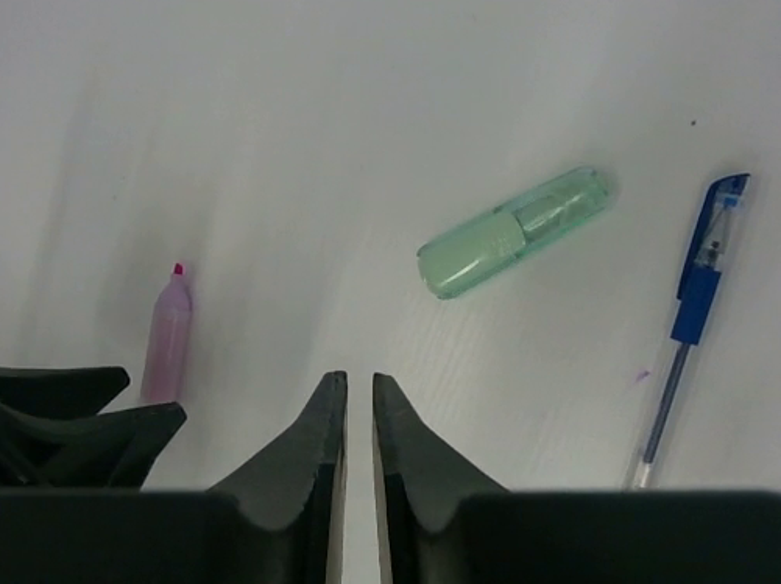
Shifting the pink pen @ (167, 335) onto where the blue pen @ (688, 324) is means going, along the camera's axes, 238 millimetres right, 10 millimetres up and 126 millimetres back.
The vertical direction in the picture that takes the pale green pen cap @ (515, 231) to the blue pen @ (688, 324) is down.
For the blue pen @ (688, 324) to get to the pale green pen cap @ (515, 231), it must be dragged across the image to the left.
